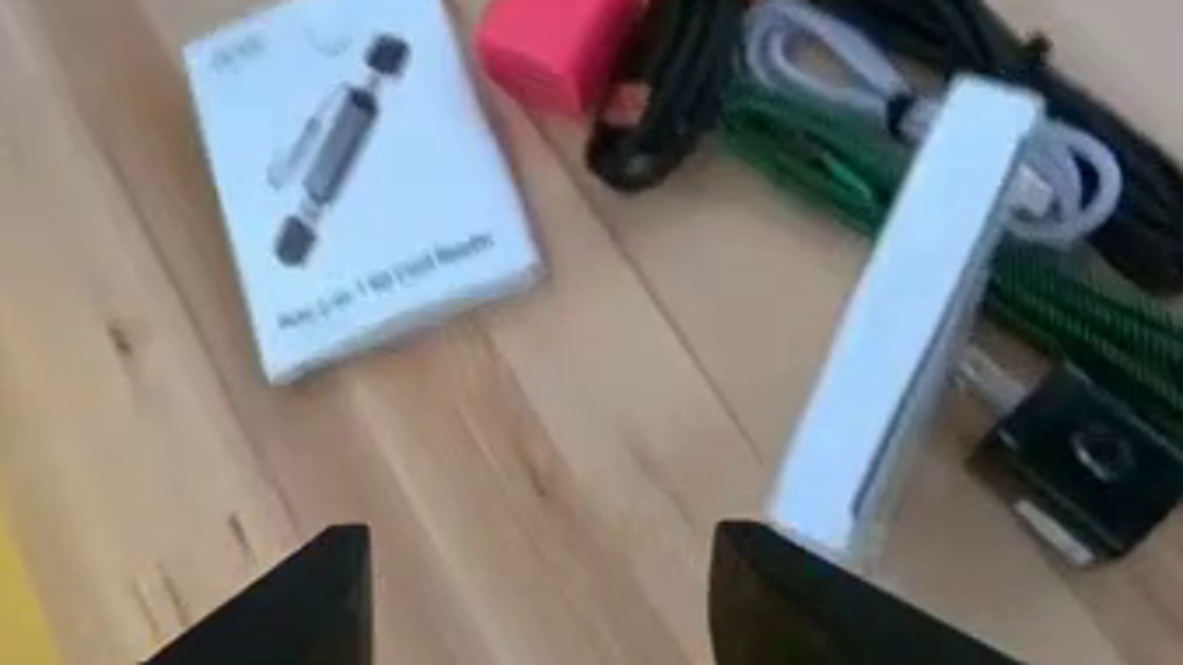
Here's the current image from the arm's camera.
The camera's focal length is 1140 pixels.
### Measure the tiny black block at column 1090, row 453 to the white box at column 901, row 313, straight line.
Somewhere around 3.7 in.

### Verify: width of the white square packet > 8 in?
Nope

